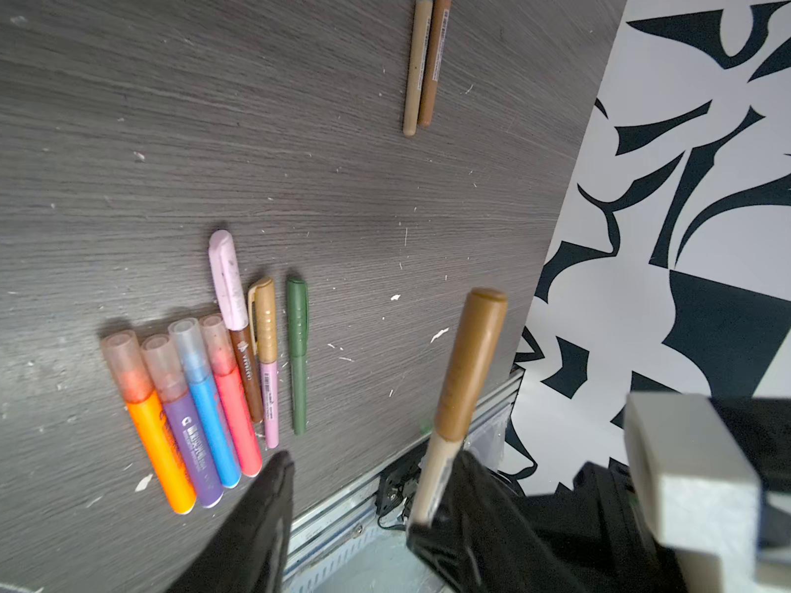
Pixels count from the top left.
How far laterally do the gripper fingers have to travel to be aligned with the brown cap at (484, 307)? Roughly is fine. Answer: Right by 0.04 meters
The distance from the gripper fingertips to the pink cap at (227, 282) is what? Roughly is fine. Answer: 0.14 meters
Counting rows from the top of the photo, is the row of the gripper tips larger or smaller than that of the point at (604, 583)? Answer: Smaller
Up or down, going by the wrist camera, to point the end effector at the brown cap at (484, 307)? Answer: Up
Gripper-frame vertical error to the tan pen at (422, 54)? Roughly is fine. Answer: Up by 0.12 meters
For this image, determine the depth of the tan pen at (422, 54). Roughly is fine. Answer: 0.24 meters
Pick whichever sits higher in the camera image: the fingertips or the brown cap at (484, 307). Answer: The brown cap at (484, 307)
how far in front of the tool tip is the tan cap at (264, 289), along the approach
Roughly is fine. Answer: 0.13 meters
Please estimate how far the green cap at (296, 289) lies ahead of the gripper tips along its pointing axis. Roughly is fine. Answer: 0.14 meters
